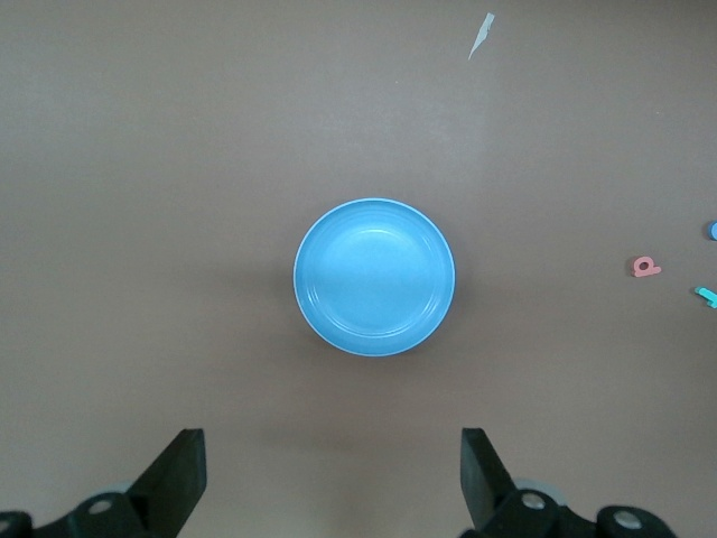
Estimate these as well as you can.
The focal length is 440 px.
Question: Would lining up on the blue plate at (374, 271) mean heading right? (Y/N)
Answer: Y

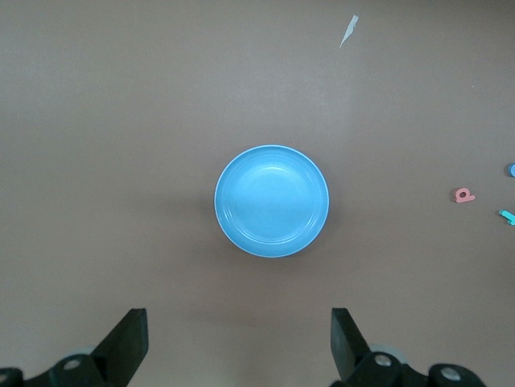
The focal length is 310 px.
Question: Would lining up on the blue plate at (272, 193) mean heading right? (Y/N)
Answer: Y

